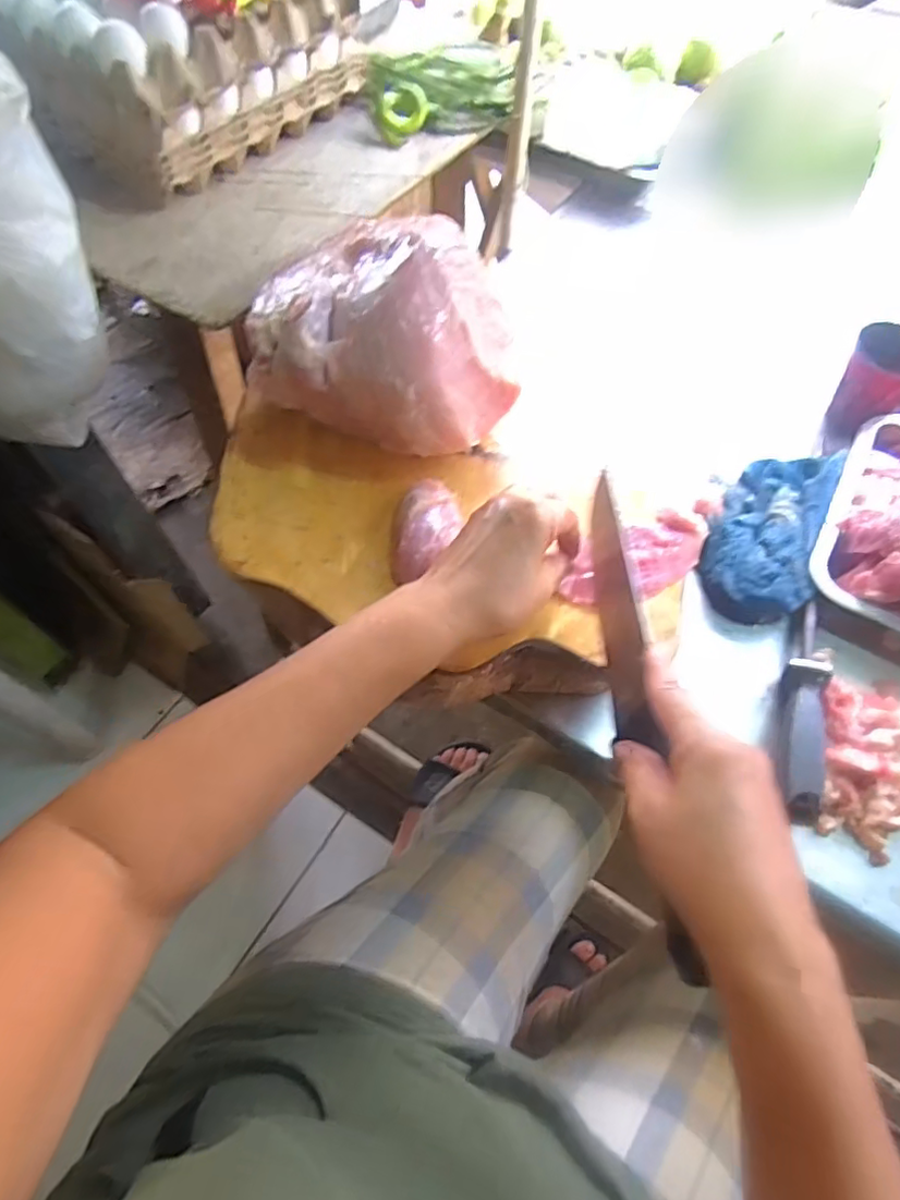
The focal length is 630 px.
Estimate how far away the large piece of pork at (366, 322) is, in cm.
48.6
